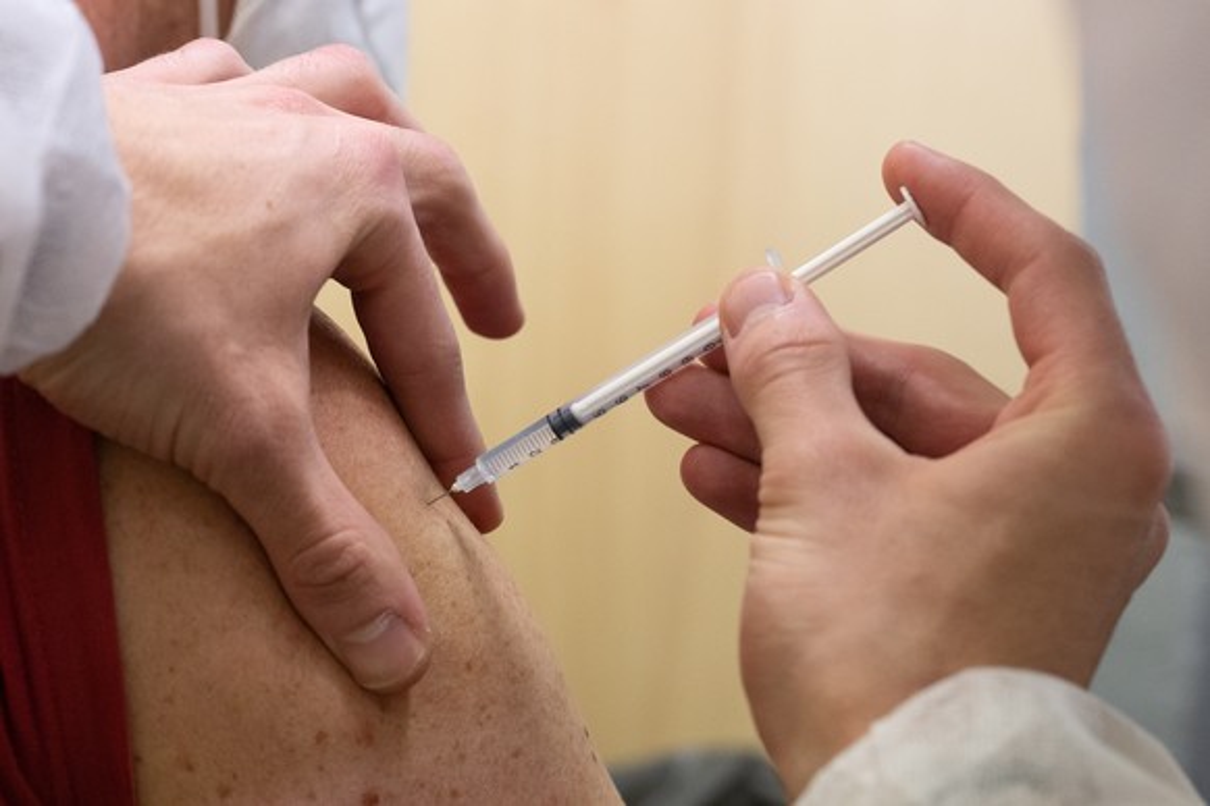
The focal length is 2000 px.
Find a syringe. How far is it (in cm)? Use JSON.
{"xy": [658, 362], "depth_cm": 33.6}
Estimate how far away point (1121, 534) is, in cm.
29.0
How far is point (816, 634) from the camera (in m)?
0.28
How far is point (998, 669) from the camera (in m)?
0.28
